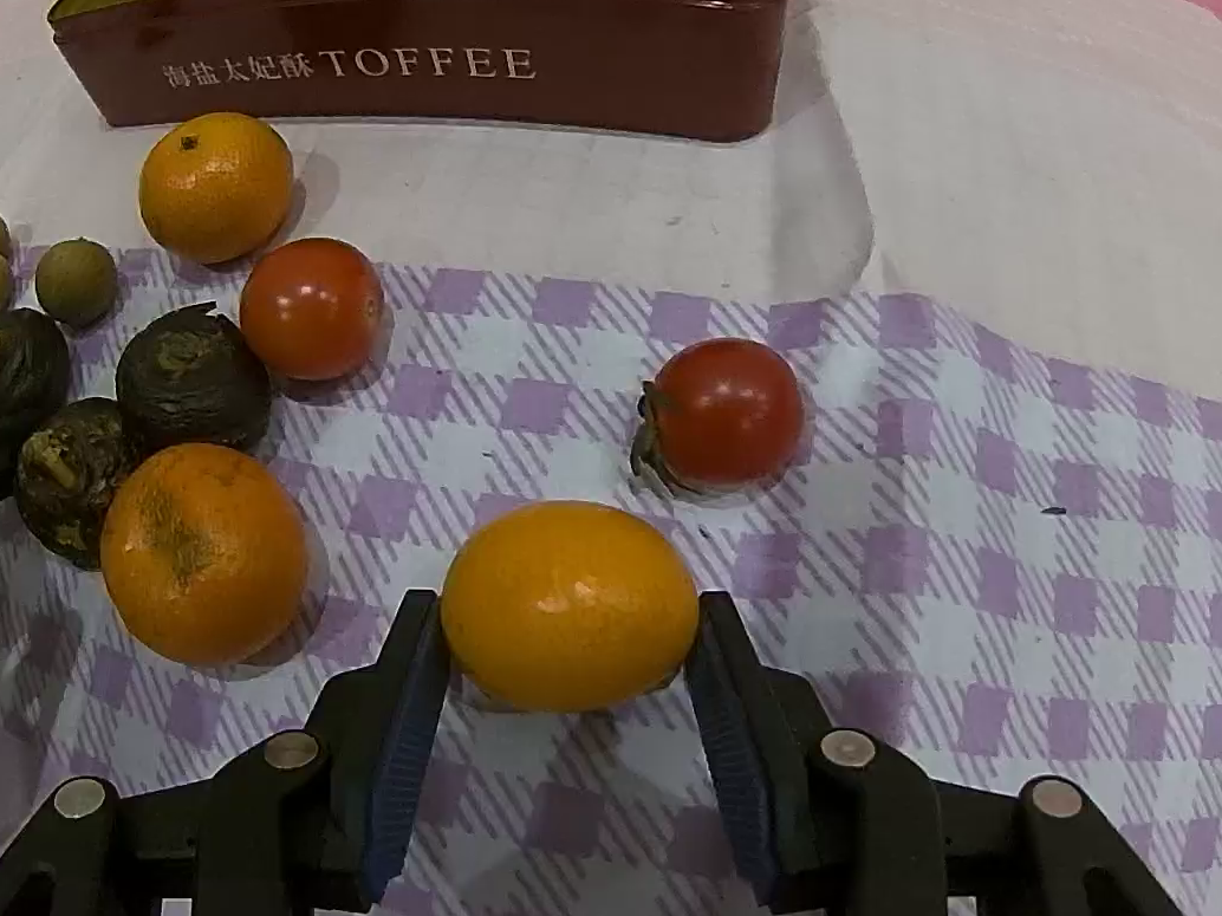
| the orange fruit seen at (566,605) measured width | 39 millimetres |
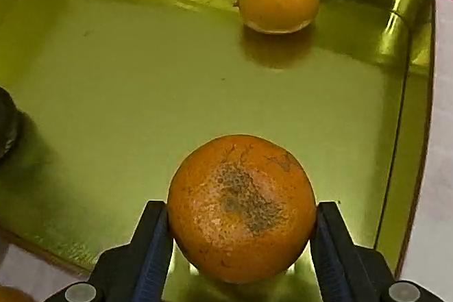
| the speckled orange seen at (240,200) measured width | 38 millimetres |
